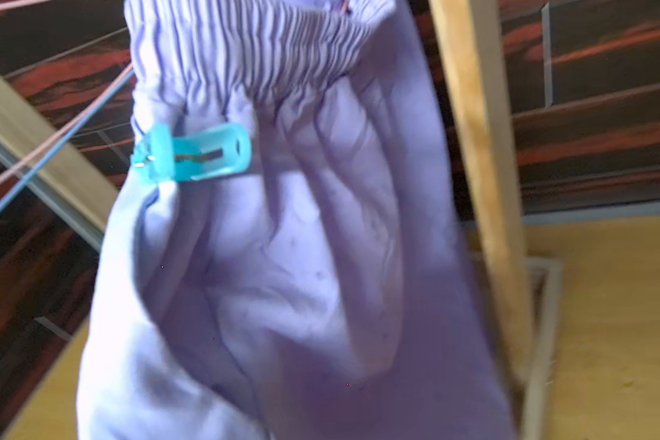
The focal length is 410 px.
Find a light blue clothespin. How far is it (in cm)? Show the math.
Location: (191, 153)
Endpoints: (131, 159), (249, 142)
Apparent span = √((249 − 131)² + (159 − 142)²) = 119 px
Physical span ≈ 4.0 cm
Distance from the camera = focal length × physical span ÷ apparent span = 410 × 4.0 ÷ 119 = 13.8 cm
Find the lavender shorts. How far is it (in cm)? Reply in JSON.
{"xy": [296, 288], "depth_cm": 17.3}
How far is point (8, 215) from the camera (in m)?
0.769
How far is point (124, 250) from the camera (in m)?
0.124
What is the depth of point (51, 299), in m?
0.830
